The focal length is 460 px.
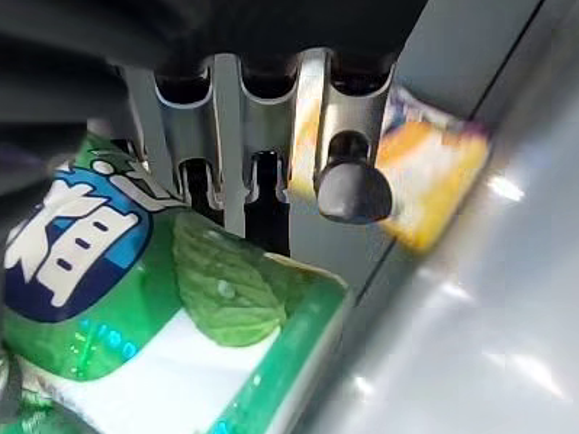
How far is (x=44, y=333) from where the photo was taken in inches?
3.16

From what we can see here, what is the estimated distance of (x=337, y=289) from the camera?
0.290 ft

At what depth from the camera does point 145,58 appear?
7.0 centimetres

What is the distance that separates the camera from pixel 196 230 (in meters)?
0.091

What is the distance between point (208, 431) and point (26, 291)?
0.042 meters

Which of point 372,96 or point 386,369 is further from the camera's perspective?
point 386,369

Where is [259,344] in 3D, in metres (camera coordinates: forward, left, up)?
(0.081, 0.006, -0.023)

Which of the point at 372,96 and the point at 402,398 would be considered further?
the point at 402,398

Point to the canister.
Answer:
(171, 351)

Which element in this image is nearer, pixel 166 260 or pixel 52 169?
pixel 52 169

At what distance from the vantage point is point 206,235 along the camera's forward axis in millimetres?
90

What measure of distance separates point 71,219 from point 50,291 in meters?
0.014

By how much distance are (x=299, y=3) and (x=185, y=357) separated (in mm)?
62

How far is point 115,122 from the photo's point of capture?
0.428 feet

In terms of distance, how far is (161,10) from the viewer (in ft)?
0.208

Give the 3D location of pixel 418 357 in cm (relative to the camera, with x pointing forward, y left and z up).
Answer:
(26.2, -7.1, -7.8)

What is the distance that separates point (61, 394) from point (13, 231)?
0.031 m

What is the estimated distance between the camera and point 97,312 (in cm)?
7.9
